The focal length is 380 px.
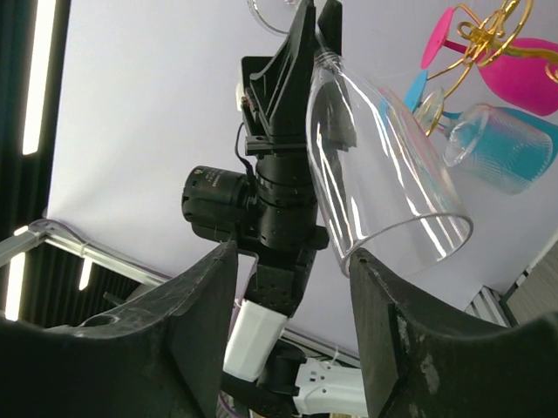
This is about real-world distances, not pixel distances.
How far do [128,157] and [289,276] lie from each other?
1.806ft

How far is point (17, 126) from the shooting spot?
2.127m

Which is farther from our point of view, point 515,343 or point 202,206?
point 202,206

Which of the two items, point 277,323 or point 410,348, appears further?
point 277,323

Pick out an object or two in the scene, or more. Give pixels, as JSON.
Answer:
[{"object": "pink glass", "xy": [538, 74]}]

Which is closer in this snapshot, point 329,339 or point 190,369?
point 190,369

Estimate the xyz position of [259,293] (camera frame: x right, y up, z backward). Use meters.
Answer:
(-0.020, -0.088, -0.394)

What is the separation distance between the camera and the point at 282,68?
26.8 centimetres

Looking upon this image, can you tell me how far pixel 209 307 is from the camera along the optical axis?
101mm

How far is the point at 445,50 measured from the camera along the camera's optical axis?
449 millimetres

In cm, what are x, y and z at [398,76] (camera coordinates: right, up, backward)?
(20.2, 22.5, -62.7)

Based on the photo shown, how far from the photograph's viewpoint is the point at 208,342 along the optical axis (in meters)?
0.101

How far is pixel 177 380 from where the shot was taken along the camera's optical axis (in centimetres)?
7.6

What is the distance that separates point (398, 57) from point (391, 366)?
63.4 centimetres

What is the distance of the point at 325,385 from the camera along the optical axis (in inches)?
20.02

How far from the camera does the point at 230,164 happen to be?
2.449 feet

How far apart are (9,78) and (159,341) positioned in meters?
2.441

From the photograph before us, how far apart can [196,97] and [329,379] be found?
532mm
